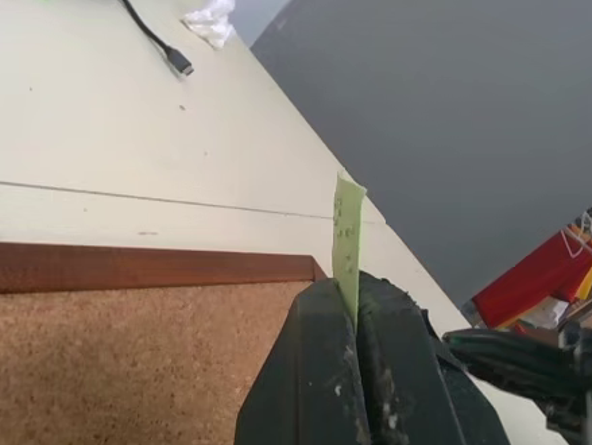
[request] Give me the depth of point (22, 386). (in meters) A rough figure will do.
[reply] 0.14 meters
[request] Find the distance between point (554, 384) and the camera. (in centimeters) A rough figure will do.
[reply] 27 centimeters
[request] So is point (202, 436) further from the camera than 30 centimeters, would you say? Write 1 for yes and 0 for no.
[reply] 0
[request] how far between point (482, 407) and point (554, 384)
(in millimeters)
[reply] 241 millimeters
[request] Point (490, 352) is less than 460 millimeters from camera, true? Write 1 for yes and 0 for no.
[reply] 1
